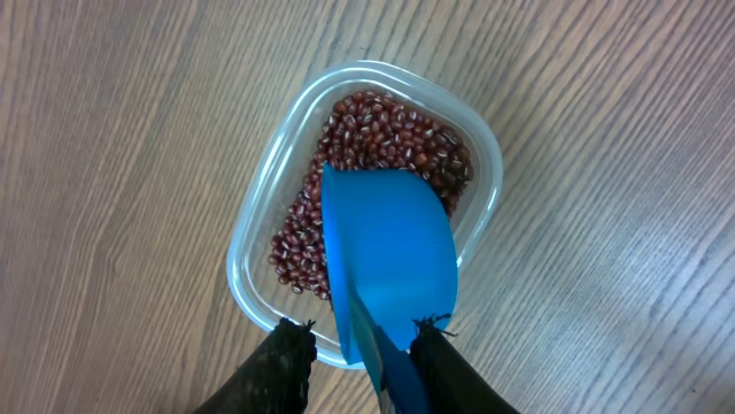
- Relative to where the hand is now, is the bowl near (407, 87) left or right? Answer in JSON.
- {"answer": "right"}
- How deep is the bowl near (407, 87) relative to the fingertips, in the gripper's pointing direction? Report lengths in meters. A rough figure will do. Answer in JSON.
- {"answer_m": 0.11}
